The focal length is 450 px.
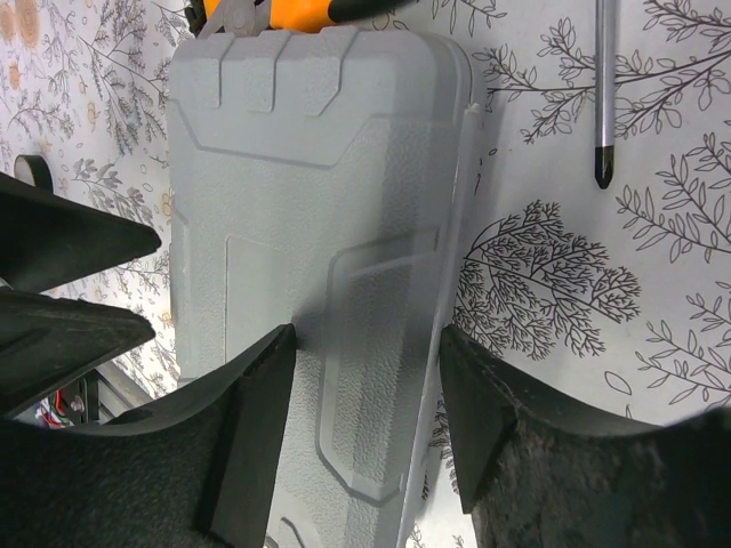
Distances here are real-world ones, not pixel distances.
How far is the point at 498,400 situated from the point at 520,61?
0.354 feet

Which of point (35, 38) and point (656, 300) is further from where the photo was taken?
point (35, 38)

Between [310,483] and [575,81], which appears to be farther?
[310,483]

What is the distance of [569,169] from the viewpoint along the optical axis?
13.6 cm

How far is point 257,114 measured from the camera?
141mm

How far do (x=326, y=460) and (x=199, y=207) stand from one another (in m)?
0.103

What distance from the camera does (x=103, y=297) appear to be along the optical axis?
0.339 metres

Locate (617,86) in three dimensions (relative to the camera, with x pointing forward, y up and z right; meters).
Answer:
(0.124, 0.054, 0.070)

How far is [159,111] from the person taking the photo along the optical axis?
252mm

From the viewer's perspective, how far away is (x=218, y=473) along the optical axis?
0.074m

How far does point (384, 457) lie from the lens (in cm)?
14.2

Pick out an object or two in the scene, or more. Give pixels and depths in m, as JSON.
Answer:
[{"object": "lid", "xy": [297, 194], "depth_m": 0.137}, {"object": "screwdriver shaft", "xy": [602, 91], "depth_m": 0.126}]

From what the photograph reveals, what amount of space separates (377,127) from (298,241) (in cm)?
4.4

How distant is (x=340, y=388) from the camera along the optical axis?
0.469ft

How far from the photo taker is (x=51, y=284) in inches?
8.96

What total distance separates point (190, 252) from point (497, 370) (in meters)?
0.128

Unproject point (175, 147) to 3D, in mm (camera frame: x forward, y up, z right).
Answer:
(169, 50, -74)
